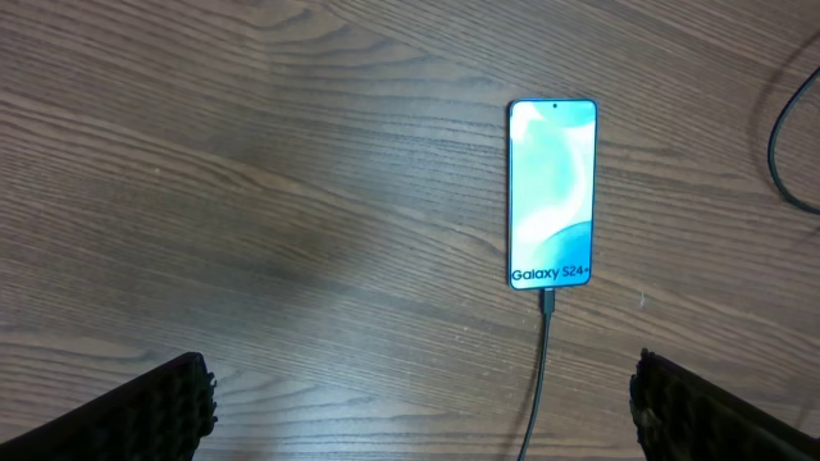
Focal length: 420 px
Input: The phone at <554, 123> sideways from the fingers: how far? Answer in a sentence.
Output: Centering the tool tip on the phone at <554, 123> calls for a sideways translation of 4.6 inches to the right.
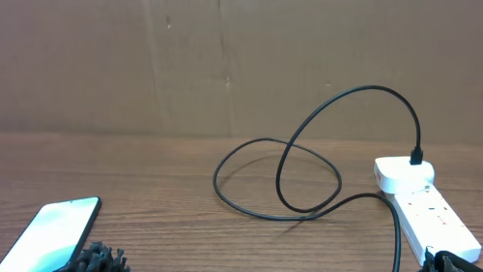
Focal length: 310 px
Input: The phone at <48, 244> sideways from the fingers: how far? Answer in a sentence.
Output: Centering the tool tip on the phone at <48, 244> calls for a sideways translation of 10.5 inches to the left.
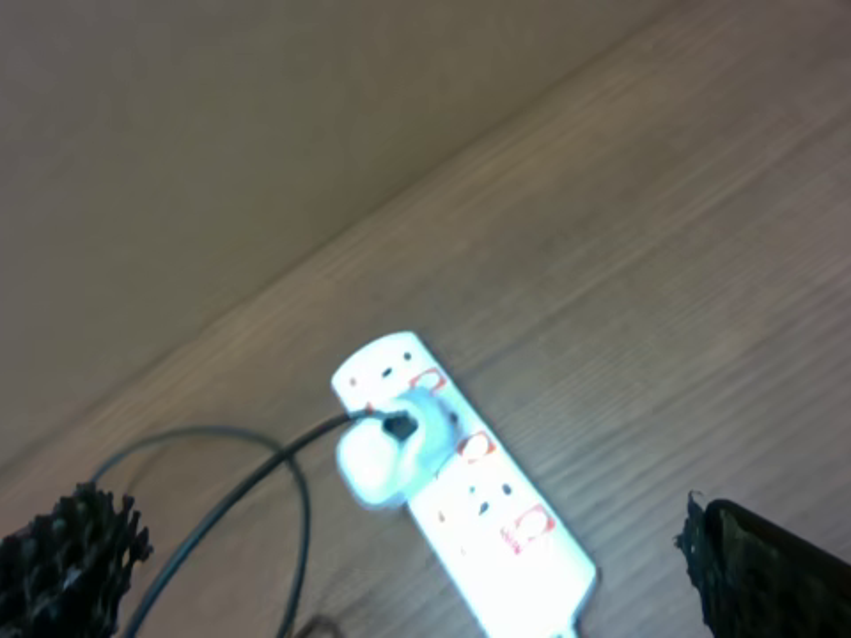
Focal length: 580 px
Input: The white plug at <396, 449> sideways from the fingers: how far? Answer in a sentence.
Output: Centering the tool tip on the white plug at <396, 449> calls for a sideways translation of 0.6 inches to the left.
